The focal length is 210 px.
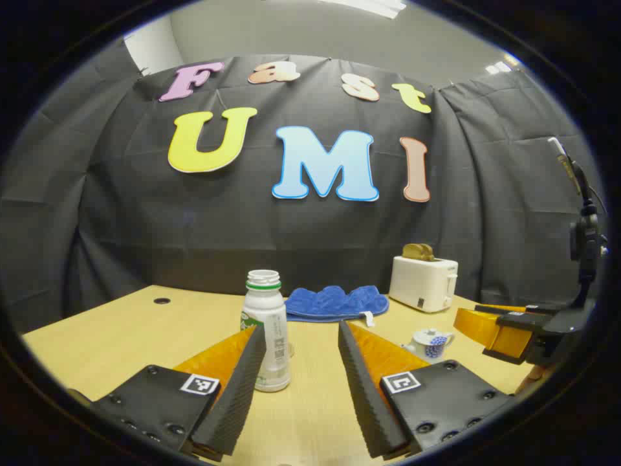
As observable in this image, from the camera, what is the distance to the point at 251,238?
674mm

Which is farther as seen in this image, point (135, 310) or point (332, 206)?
point (332, 206)

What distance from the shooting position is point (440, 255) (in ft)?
2.517

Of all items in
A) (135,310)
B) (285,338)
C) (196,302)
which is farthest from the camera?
(196,302)

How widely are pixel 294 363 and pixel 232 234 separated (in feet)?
1.674

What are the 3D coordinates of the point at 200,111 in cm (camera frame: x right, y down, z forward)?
(-48.2, -62.6, 67.7)

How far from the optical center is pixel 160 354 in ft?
0.794

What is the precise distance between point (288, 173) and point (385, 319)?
0.616 meters

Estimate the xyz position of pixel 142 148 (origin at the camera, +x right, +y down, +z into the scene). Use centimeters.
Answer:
(-75.4, -44.8, 63.1)

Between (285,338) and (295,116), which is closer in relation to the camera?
(285,338)

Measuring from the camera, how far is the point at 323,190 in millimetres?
706

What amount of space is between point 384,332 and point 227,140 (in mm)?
880

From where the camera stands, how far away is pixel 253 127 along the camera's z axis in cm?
69.9

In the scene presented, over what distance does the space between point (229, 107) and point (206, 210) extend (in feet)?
1.752

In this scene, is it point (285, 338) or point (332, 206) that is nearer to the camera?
point (285, 338)

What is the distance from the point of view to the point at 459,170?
0.797 meters

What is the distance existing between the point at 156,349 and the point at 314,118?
0.971 metres

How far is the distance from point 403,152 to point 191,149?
87.5 centimetres

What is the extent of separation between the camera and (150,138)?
0.640 m

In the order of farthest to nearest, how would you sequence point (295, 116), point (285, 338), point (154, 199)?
point (295, 116)
point (154, 199)
point (285, 338)

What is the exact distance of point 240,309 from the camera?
54.4cm

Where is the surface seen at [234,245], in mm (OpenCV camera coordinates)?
(-257, 48, 665)

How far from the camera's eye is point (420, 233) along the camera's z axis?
76.1cm
